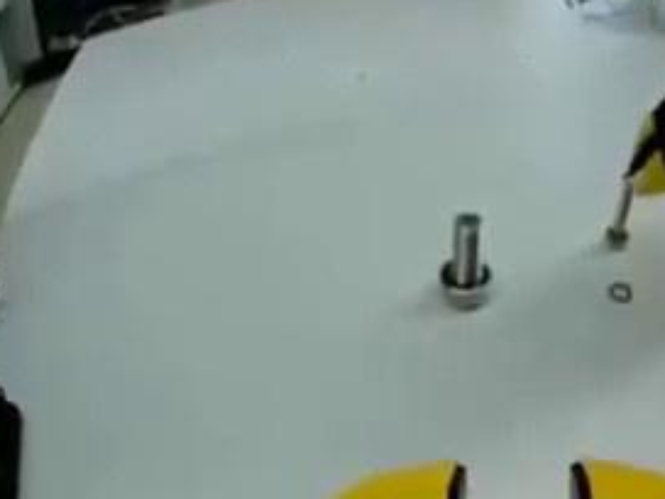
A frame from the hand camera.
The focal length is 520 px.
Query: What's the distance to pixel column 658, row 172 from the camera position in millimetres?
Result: 277 mm
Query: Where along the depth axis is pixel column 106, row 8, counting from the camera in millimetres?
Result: 3763 mm
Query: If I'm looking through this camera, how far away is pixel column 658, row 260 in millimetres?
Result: 345 mm
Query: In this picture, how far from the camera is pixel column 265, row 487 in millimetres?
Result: 274 mm
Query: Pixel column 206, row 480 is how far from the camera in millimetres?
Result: 282 mm
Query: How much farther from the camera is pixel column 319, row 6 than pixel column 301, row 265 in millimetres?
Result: 523 mm
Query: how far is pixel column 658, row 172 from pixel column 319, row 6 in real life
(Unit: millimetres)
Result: 805 mm
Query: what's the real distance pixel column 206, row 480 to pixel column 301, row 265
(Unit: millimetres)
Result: 179 mm
